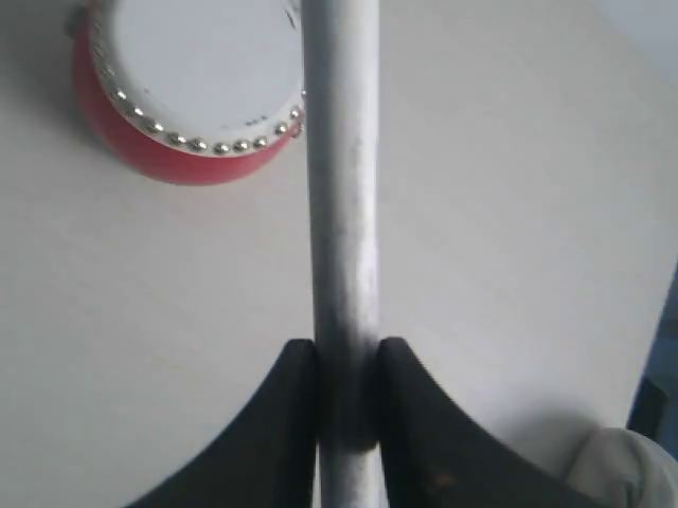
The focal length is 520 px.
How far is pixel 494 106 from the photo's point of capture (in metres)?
0.54

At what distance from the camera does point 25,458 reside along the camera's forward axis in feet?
1.07

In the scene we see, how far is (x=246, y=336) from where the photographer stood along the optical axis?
0.40 metres

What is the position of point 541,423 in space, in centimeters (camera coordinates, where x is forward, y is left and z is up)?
(52.9, -20.6, -19.3)

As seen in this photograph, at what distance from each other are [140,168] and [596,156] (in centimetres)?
51.2

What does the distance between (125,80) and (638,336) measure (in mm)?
601

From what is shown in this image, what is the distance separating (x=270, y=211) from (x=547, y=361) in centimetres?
33.2

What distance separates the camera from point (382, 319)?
0.46m

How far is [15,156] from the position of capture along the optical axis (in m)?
0.34

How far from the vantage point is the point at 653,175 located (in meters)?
0.65

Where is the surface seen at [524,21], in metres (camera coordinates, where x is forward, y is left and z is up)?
(0.573, -0.204, 0.229)

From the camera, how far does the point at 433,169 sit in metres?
0.50

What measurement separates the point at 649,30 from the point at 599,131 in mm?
134

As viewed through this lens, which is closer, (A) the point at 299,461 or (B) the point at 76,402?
(A) the point at 299,461

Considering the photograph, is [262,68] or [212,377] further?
[212,377]

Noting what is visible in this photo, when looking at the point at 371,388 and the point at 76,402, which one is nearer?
the point at 371,388

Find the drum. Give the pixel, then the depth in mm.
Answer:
[186, 84], 292 mm

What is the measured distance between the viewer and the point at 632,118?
2.104 ft
